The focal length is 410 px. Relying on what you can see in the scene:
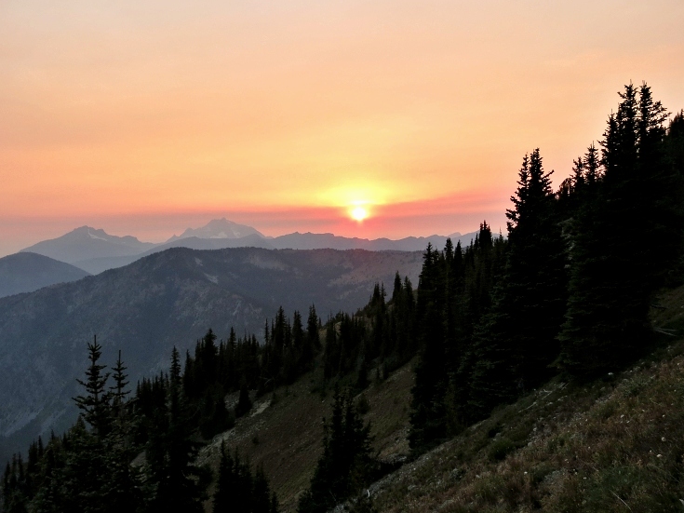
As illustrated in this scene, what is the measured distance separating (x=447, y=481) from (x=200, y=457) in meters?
72.0

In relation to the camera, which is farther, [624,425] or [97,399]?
[97,399]

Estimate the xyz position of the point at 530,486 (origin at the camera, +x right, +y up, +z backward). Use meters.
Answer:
(5.20, -6.30, -10.83)

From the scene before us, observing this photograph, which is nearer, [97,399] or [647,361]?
[647,361]

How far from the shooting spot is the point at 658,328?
21.1 m

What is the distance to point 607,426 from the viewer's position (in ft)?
39.8

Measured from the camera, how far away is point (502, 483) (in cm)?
1196

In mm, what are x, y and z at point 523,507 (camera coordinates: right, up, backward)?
(4662, -6415, -10108)

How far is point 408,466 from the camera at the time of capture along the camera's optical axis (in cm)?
2503

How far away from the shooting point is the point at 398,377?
60.7 metres

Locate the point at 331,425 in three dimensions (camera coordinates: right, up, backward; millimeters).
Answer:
(-683, -13559, -32760)

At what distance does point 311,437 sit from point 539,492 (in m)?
55.5

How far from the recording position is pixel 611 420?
1248 cm

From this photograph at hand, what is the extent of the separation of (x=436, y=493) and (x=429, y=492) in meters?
0.94

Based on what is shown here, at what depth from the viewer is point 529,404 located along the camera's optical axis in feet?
71.4

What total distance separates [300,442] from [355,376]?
17103mm

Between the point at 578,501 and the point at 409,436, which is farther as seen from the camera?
the point at 409,436

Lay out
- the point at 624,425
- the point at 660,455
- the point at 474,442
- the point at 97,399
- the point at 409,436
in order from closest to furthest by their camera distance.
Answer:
the point at 660,455
the point at 624,425
the point at 474,442
the point at 97,399
the point at 409,436

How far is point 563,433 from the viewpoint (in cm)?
1374

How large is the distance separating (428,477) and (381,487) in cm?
552

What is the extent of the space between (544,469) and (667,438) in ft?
11.2

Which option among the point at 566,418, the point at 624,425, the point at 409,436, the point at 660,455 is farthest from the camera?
the point at 409,436

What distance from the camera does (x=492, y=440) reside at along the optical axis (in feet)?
61.1
